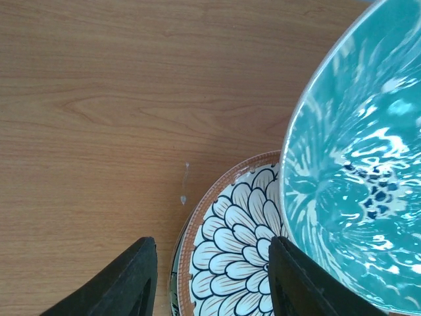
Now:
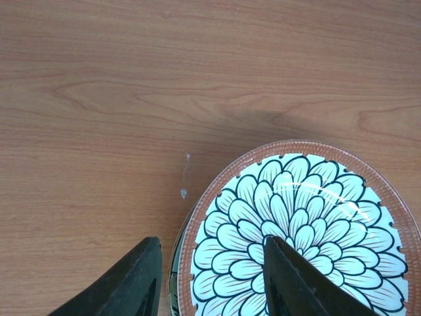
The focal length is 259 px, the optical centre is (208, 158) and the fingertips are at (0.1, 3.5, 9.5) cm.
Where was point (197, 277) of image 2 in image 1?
[195, 277]
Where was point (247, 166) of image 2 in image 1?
[241, 174]
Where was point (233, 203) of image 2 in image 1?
[228, 208]
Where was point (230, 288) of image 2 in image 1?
[226, 287]
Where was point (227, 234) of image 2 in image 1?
[223, 237]
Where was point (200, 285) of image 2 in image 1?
[198, 284]
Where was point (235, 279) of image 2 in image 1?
[230, 279]
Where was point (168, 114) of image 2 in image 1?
[168, 126]
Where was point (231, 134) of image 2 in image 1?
[227, 144]
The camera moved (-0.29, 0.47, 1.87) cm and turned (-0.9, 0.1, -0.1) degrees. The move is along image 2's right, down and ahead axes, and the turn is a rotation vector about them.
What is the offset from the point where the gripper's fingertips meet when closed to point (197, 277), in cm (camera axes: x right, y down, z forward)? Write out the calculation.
Match in image 1: (195, 277)
Lens distortion: small
With the camera's turn undone = (195, 277) rotated by (0.9, -0.1, 0.1) degrees = (194, 272)
Parallax in y = 272 - 277 = -5 px, too small to triangulate
Estimated depth: about 18.7 cm
Right of the camera = (x - centre x) * depth / focal length = (197 - 208) * 18.7 / 259 = -0.8 cm
Down from the camera = (y - centre y) * depth / focal length = (277 - 158) * 18.7 / 259 = 8.6 cm
From the fingertips = (right, down, depth) - fingertips = (-0.8, 8.6, 18.7) - (0.1, 3.5, 9.5) = (-0.9, 5.1, 9.2) cm
Between the fingers? no
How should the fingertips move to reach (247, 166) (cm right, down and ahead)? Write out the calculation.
Match in image 1: (241, 174)
Lens distortion: small
With the camera's turn undone = (241, 174) rotated by (0.9, -0.1, 0.1) degrees = (240, 170)
Parallax in x = 240 - 247 = -7 px, too small to triangulate
Estimated depth: about 20.3 cm
Right of the camera = (x - centre x) * depth / focal length = (247 - 208) * 20.3 / 259 = 3.1 cm
Down from the camera = (y - centre y) * depth / focal length = (166 - 158) * 20.3 / 259 = 0.6 cm
From the fingertips = (right, down, depth) - fingertips = (3.1, 0.6, 20.3) - (0.1, 3.5, 9.5) = (3.0, -2.9, 10.8) cm
Between the fingers? no
